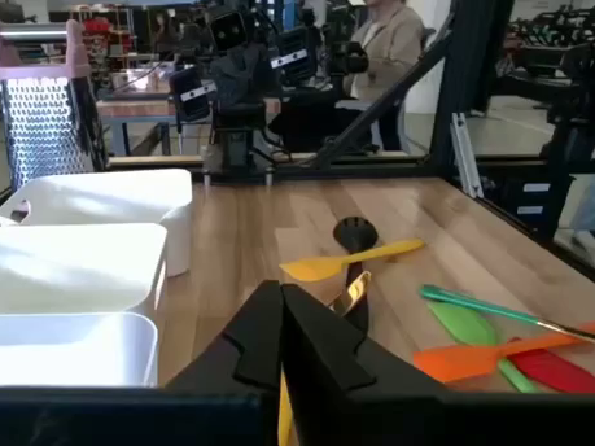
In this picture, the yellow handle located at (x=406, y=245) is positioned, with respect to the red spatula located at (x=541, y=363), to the left.
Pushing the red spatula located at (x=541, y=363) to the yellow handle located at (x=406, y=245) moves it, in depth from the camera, farther
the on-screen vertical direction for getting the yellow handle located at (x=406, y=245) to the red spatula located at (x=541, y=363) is down
